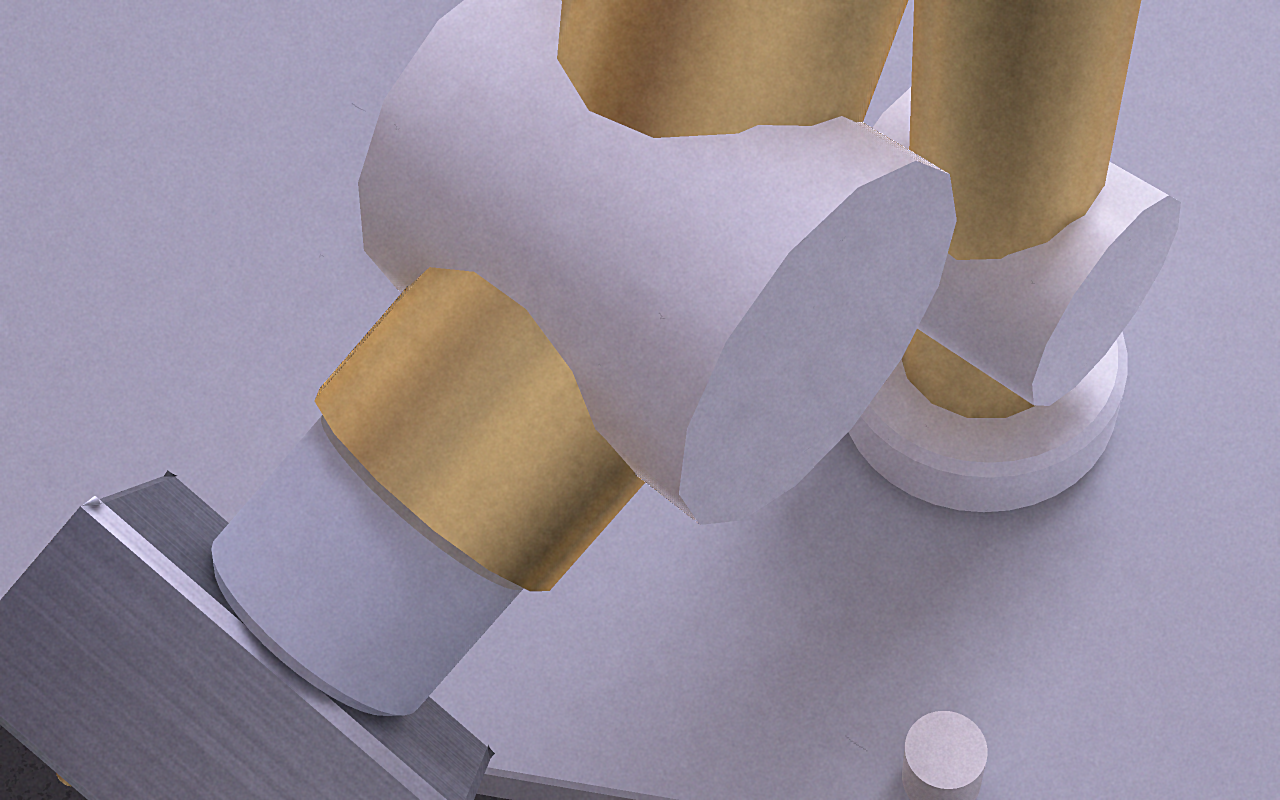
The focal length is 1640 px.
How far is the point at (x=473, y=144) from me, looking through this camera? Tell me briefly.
The depth is 31.0 centimeters.

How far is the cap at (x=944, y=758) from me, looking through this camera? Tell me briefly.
The depth is 55.0 centimeters.

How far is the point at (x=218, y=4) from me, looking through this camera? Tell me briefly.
The depth is 82.2 centimeters.

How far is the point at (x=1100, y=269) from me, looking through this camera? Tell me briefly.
The depth is 52.1 centimeters.

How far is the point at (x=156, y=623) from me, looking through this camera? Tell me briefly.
The depth is 32.0 centimeters.

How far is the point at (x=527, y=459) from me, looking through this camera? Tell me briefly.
The depth is 31.1 centimeters.

